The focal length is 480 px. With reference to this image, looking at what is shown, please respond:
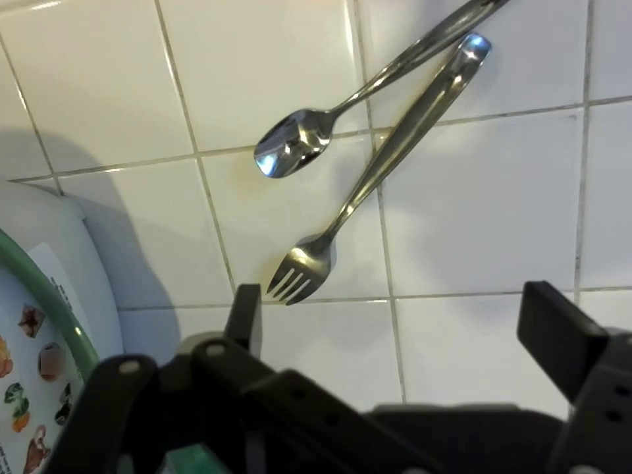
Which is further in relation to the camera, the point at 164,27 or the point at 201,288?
the point at 201,288

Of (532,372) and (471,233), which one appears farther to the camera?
(532,372)

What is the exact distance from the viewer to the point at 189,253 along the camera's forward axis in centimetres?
34.9

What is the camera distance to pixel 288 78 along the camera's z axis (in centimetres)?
28.3

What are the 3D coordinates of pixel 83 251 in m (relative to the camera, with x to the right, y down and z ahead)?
(-0.163, 0.010, 0.334)

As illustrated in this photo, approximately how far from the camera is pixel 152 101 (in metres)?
0.305

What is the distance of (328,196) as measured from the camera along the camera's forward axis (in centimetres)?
31.0

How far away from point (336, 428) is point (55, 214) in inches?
11.91

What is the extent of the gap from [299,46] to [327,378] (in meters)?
0.241

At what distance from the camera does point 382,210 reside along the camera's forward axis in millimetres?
307

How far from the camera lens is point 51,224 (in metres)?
0.312

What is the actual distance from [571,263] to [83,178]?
32.8 centimetres

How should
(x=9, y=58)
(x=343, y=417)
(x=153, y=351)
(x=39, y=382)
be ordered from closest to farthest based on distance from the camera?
(x=343, y=417) → (x=39, y=382) → (x=9, y=58) → (x=153, y=351)

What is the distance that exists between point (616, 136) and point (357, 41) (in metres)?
0.149

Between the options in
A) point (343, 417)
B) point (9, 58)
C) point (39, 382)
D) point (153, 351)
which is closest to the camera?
point (343, 417)

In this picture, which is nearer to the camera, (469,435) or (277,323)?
(469,435)

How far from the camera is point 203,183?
0.322 m

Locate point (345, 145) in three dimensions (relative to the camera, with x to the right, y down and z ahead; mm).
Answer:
(18, -55, 294)

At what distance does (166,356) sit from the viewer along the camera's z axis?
39.7 cm

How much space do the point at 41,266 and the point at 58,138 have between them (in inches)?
3.85

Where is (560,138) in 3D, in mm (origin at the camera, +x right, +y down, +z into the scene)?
(135, -54, 270)

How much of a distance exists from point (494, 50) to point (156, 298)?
287mm

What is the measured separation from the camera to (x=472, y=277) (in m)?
0.316
